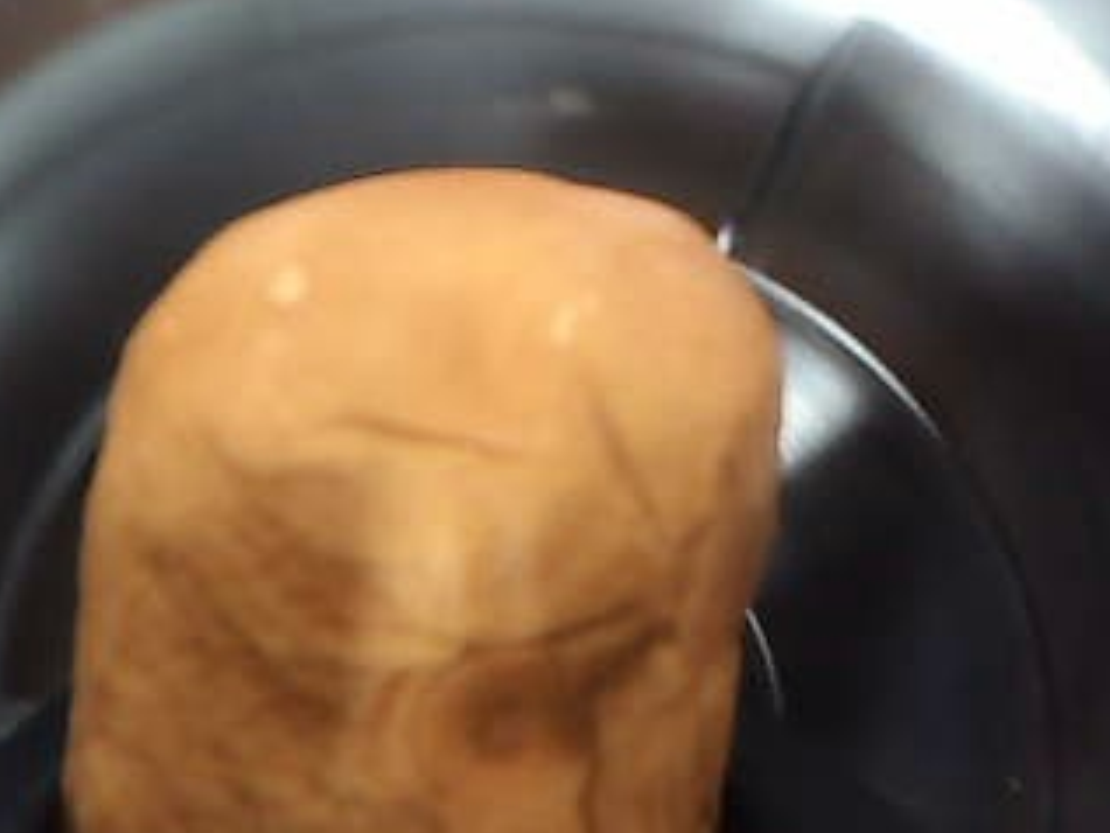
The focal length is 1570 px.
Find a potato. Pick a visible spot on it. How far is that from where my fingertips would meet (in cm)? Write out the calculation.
Where the fingertips would meet: pixel (394, 730), depth ≈ 12.3 cm
Potato: pixel (421, 677), depth ≈ 9.1 cm
Ahead = object depth − fingertip depth = 9.1 − 12.3 = -3.2 cm
Right of the fingertips ≈ 0.1 cm
Down from the fingertips ≈ -1.1 cm
Distance = √(ahead² + right² + down²) = √((-3.2)² + 0.1² + (-1.1)²) = 3.4 cm
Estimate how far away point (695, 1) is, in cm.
12.4
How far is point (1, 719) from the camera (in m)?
0.144
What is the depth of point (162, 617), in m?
0.096
